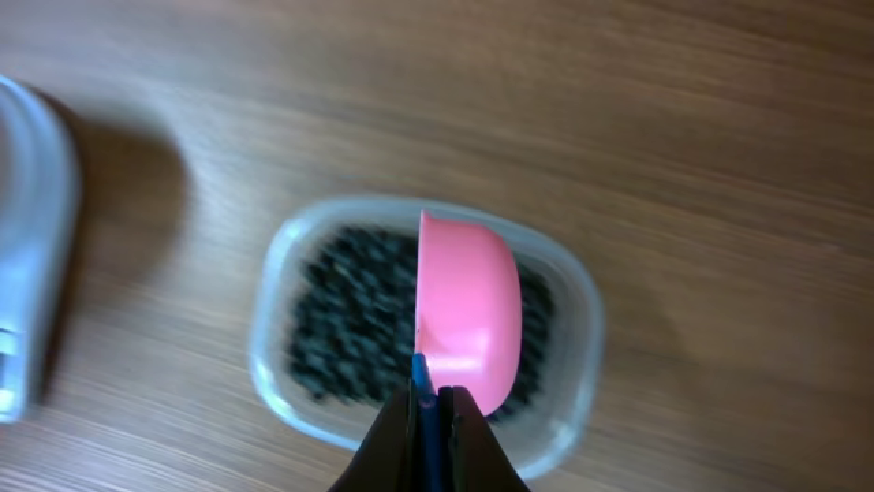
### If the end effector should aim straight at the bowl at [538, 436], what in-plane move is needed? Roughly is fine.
Needs 50 mm to the right and 98 mm down to point at the bowl at [538, 436].

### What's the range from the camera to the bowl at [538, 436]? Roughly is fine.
Roughly 208 mm.

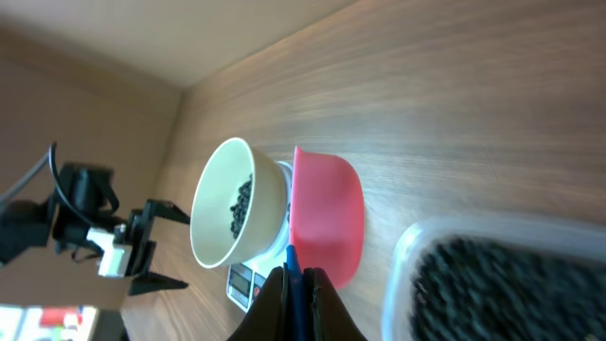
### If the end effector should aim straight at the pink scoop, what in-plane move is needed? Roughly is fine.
Needs 10 mm to the right and 0 mm up to point at the pink scoop.

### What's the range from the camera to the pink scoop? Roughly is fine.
Roughly 128 mm.

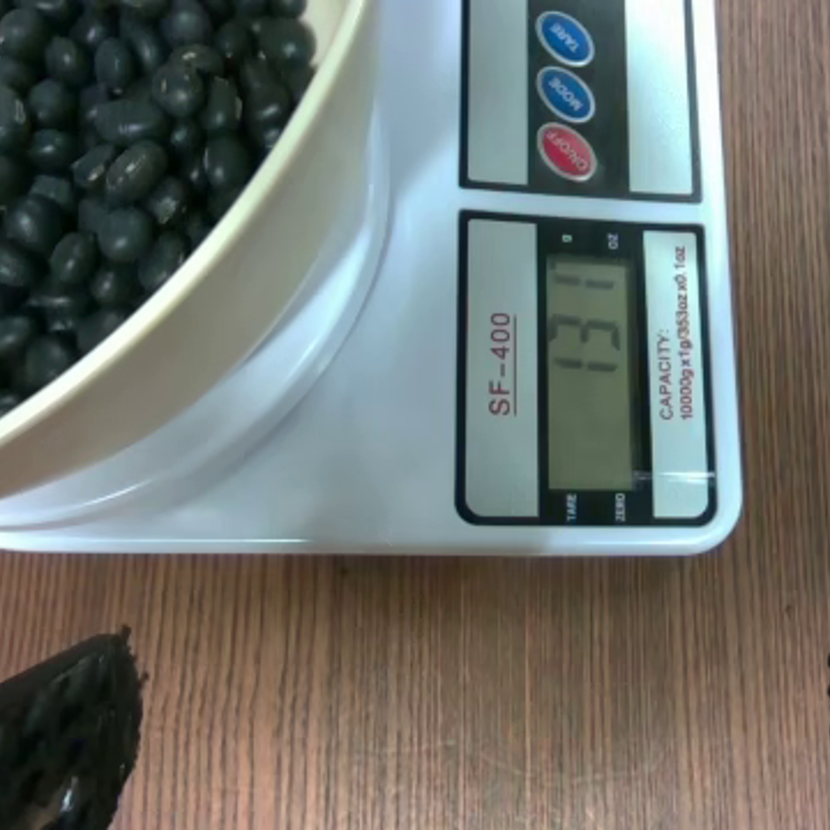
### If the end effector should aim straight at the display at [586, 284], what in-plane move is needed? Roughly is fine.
Needs 19 mm to the right and 26 mm up to point at the display.

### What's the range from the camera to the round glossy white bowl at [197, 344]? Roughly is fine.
Roughly 84 mm.

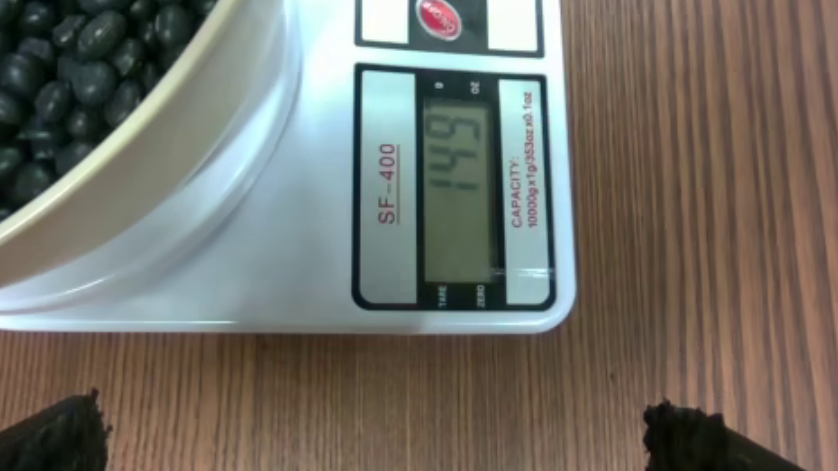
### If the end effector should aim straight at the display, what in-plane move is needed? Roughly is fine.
Needs 19 mm to the right and 14 mm up to point at the display.

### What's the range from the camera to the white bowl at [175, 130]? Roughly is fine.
Roughly 82 mm.

